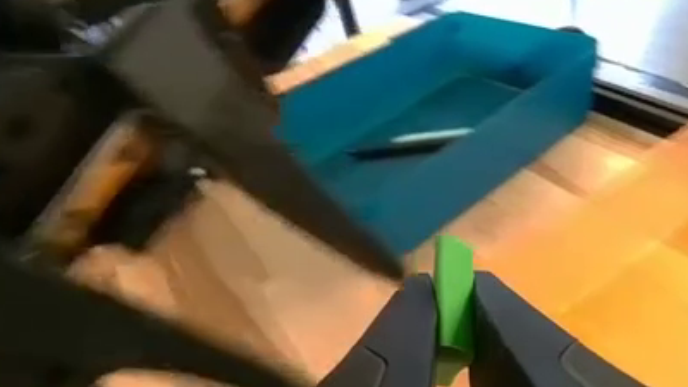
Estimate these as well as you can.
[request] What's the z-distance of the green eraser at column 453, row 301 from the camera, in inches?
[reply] 3.7 inches.
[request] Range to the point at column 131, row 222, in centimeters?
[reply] 15.2 centimeters.
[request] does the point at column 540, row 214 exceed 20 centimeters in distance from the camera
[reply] Yes.
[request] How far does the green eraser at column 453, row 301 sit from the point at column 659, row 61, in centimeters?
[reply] 249.1 centimeters.
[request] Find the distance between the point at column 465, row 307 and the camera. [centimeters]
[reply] 9.2 centimeters.
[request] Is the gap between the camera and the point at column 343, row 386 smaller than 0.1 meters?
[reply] Yes.
